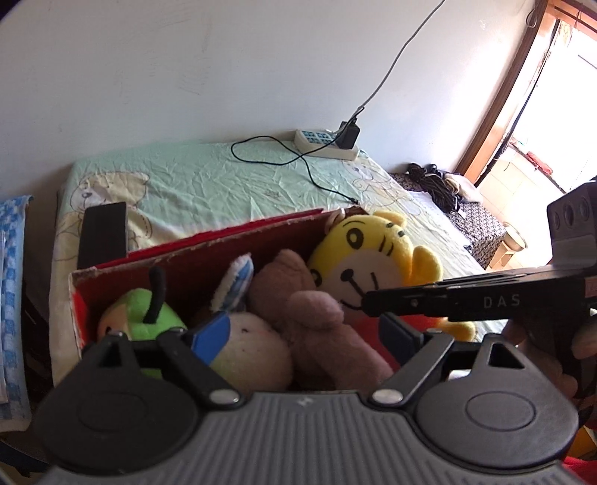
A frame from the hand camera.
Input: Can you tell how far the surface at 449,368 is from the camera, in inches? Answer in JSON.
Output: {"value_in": 3.3}
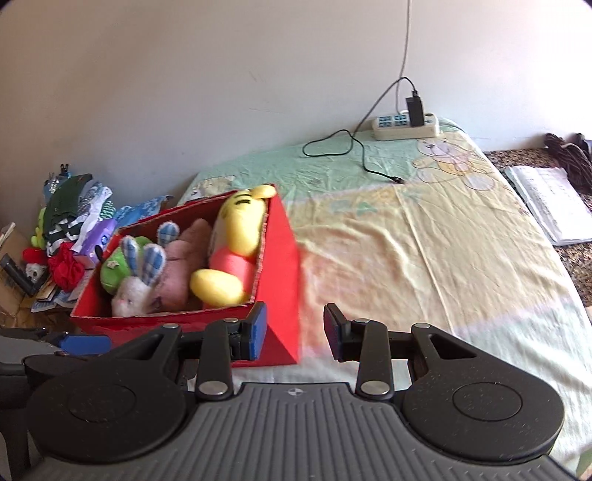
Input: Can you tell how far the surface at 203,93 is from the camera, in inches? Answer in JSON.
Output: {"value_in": 25.5}
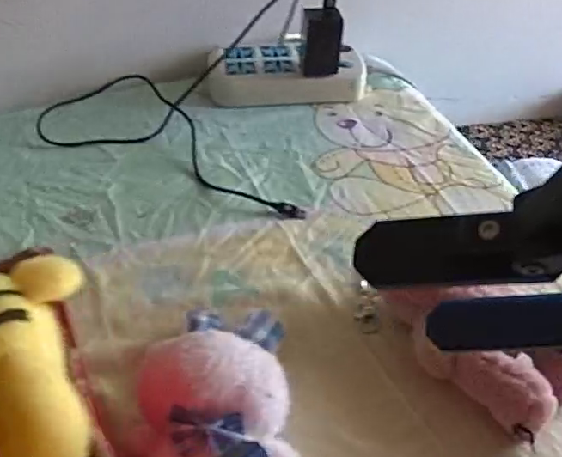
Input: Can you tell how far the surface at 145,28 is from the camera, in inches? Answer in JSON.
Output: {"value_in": 26.4}
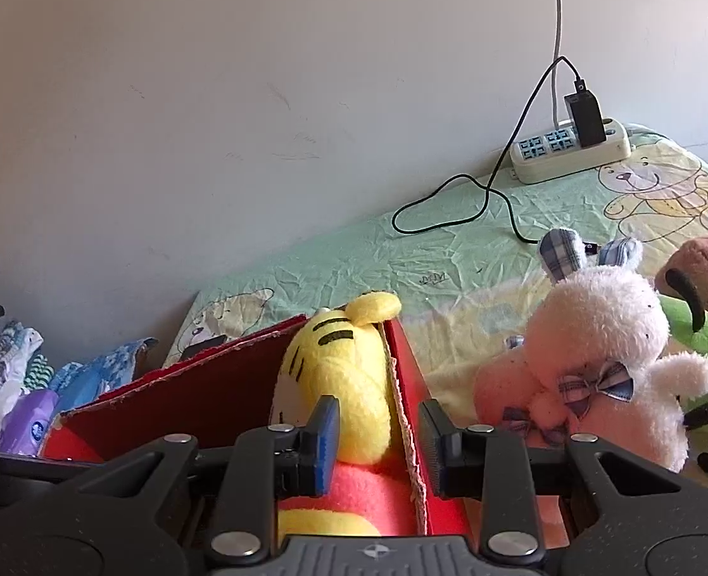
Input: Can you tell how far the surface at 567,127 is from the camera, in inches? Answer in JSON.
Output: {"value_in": 24.1}
